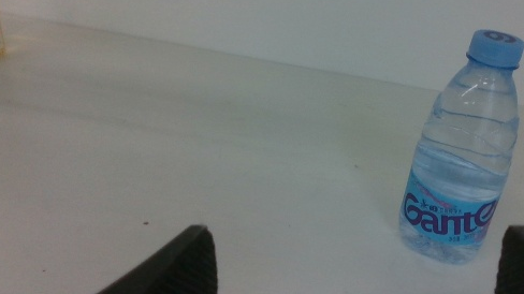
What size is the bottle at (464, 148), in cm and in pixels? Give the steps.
Actual size ≈ 16.4 cm
Edge pixels: (435, 258), (496, 31)
Size in the image = sqrt((496 - 435)^2 + (258 - 31)^2) = 235 px
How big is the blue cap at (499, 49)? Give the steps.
Actual size ≈ 2.9 cm
Edge pixels: (472, 41), (520, 56)
Size in the image = sqrt((520 - 472)^2 + (56 - 41)^2) = 50 px
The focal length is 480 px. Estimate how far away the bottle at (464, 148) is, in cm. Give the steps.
Depth = focal length * actual size / size in the image = 480 * 16.4 / 235 = 33.5 cm
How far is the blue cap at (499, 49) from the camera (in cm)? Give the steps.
Depth = focal length * actual size / size in the image = 480 * 2.9 / 50 = 27.8 cm
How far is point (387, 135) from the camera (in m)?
0.517
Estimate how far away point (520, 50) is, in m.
0.293
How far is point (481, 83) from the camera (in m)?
0.303
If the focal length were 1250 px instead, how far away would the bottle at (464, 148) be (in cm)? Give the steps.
Depth = focal length * actual size / size in the image = 1250 * 16.4 / 235 = 87.2 cm
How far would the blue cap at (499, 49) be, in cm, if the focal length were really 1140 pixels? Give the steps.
Depth = focal length * actual size / size in the image = 1140 * 2.9 / 50 = 66.1 cm
